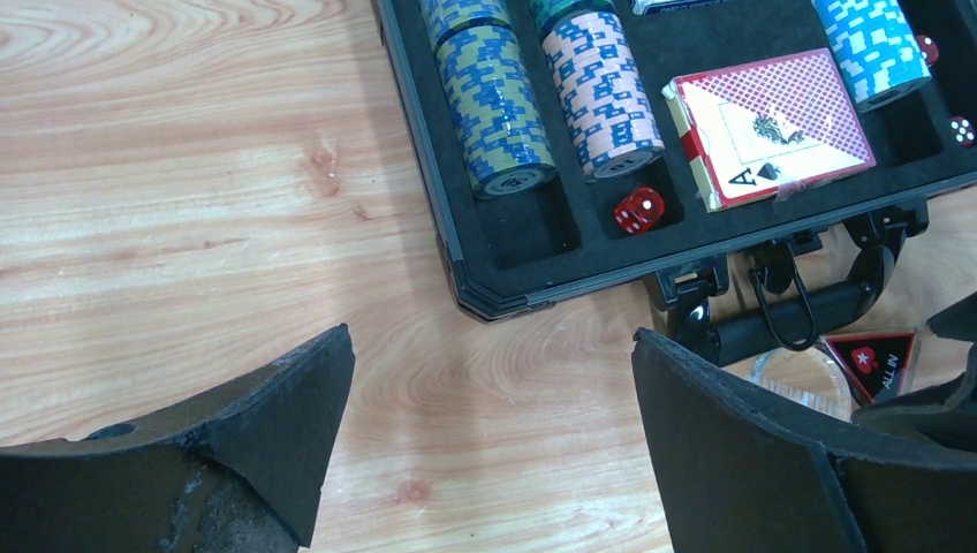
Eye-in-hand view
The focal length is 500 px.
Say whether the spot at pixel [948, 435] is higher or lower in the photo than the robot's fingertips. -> lower
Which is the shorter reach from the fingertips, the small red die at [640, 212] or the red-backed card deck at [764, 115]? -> small red die
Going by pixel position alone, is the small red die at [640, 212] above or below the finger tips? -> above
